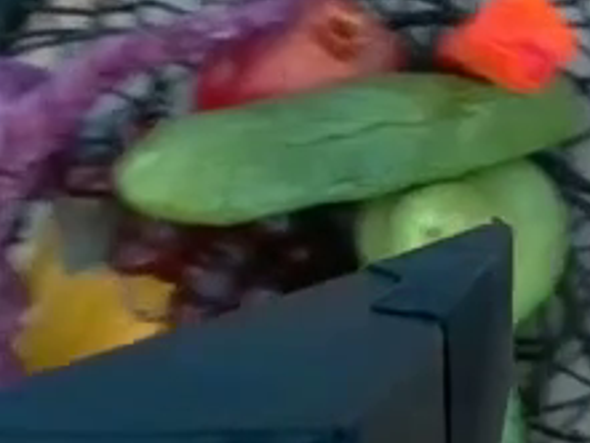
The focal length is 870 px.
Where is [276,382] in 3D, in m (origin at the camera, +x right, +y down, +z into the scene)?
(-0.001, 0.009, 0.054)

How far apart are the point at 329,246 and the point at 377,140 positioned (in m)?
0.060

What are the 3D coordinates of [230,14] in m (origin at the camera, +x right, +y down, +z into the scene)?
(-0.021, -0.069, 0.296)

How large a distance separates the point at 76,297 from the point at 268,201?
0.324 ft

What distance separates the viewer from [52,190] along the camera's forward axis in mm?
329

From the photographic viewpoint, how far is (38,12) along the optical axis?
0.407 m

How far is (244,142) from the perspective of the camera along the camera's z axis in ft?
0.912

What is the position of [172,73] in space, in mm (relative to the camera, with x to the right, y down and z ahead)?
(-43, -54, 327)

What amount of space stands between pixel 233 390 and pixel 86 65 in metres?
0.274

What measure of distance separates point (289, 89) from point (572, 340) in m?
0.150

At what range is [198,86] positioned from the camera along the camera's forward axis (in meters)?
0.324

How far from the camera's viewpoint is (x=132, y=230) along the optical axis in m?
0.319

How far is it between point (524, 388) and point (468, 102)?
0.430ft

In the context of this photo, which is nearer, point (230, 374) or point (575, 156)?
point (230, 374)

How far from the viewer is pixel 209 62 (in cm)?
31.8

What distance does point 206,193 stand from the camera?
27.6 cm

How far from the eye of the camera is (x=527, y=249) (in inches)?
11.86

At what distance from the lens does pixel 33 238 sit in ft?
1.105

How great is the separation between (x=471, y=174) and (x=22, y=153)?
149mm
